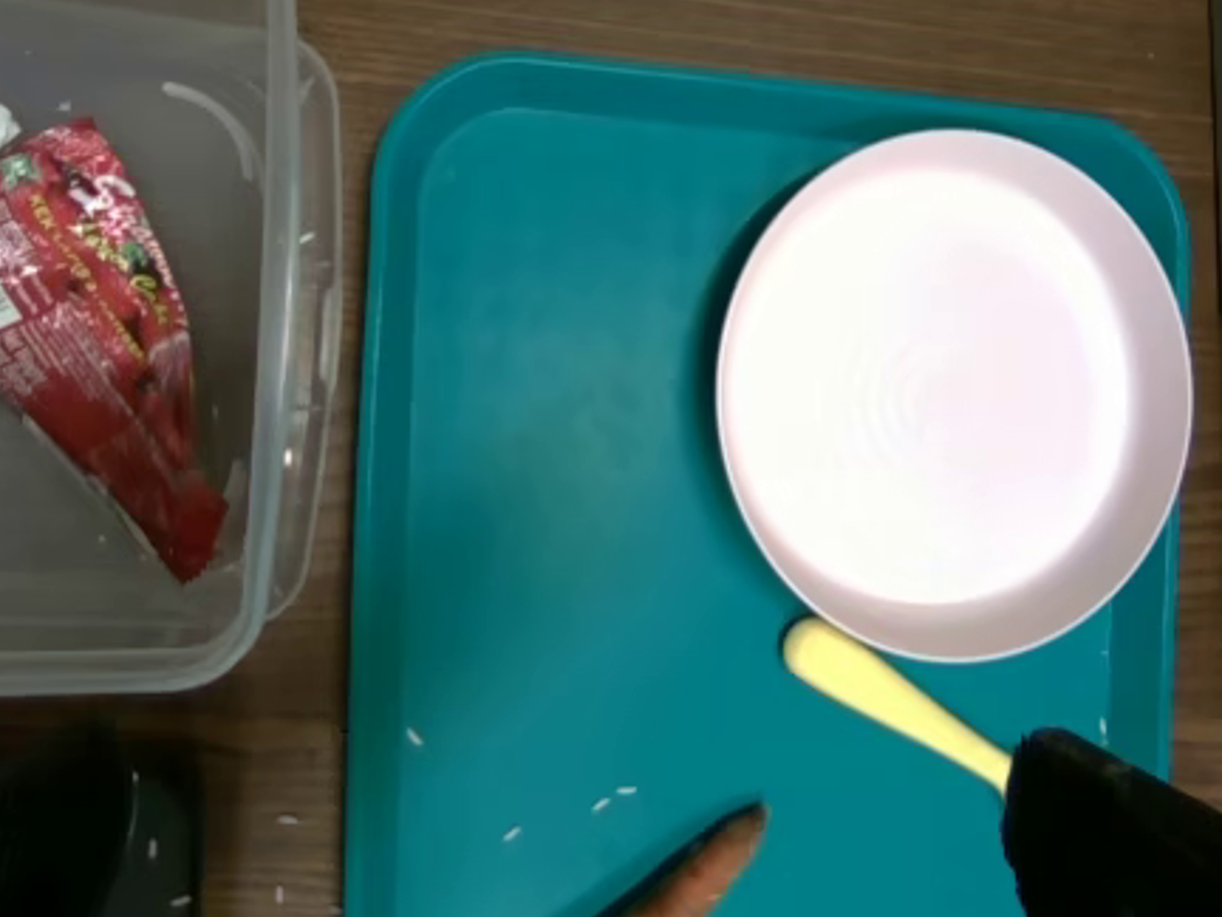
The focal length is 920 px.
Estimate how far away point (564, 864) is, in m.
0.32
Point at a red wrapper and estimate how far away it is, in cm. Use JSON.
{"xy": [38, 261], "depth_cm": 26.6}
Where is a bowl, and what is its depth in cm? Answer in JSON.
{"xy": [954, 383], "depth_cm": 34.1}
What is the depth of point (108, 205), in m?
0.27
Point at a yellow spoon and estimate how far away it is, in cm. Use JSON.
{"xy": [830, 660], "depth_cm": 32.4}
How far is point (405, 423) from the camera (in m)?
0.30
